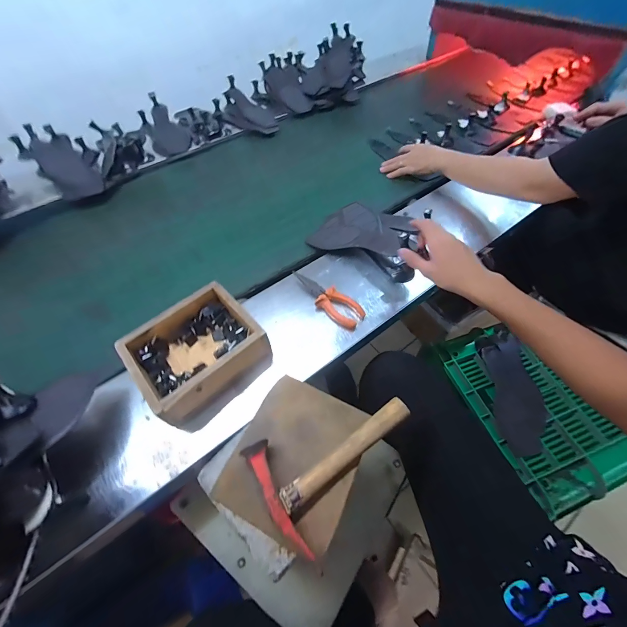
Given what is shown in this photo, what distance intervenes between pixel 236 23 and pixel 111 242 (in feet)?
5.730

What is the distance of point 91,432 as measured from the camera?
1.656 ft

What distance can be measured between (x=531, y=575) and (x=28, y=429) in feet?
2.076

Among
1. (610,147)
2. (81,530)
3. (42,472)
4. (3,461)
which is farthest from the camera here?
(610,147)

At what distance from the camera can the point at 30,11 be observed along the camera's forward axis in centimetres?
120.2

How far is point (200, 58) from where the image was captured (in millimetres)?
1658

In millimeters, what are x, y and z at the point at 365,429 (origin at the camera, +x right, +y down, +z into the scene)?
(69, 148, 400)

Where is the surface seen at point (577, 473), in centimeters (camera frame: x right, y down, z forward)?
(50.8, 30.4, 58.4)

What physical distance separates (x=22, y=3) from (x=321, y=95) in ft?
4.105

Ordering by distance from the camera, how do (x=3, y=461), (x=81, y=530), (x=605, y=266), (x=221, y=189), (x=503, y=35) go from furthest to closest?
(x=503, y=35), (x=221, y=189), (x=605, y=266), (x=81, y=530), (x=3, y=461)

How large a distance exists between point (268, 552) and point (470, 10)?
155.8 cm

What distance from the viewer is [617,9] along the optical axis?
799 mm

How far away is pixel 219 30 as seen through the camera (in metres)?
1.641

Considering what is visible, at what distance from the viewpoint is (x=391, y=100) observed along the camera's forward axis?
103.5 centimetres

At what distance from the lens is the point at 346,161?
33.37 inches

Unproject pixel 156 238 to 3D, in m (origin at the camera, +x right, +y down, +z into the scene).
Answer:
(-0.356, -0.174, 0.706)

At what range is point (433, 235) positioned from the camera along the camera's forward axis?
47.1cm

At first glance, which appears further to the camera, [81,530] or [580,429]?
[580,429]

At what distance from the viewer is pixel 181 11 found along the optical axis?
151.9 cm

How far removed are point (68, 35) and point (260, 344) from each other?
178.7 cm

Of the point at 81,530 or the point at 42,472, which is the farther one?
the point at 81,530

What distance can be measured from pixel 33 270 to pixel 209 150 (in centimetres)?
53.8

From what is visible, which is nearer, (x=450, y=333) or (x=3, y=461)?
(x=3, y=461)
